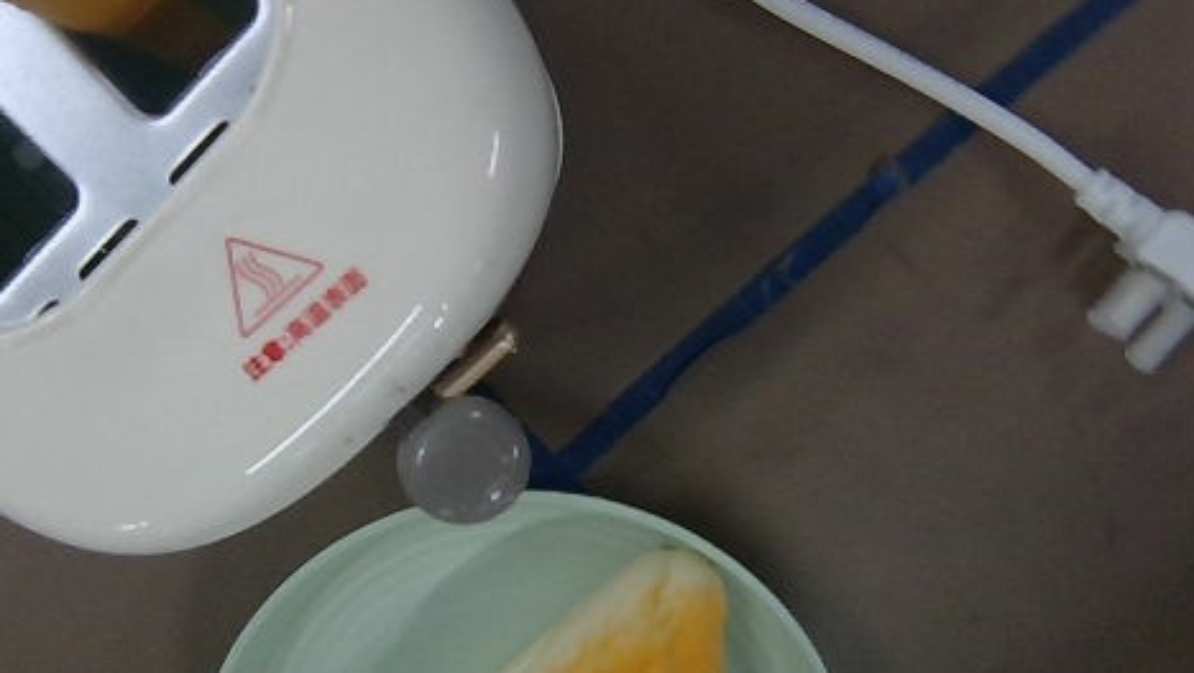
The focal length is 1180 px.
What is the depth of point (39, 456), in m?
0.198
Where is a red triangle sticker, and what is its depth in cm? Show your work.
Position in the image: (269, 275)
Edge pixels: (234, 288), (315, 275)
Span in pixels = √((315 - 234)² + (288 - 275)²) = 82 px
True span ≈ 1.3 cm
Depth = focal length × true span / span in pixels = 1180 × 1.3 / 82 = 18.7 cm
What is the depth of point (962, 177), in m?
0.338
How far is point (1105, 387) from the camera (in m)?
0.351
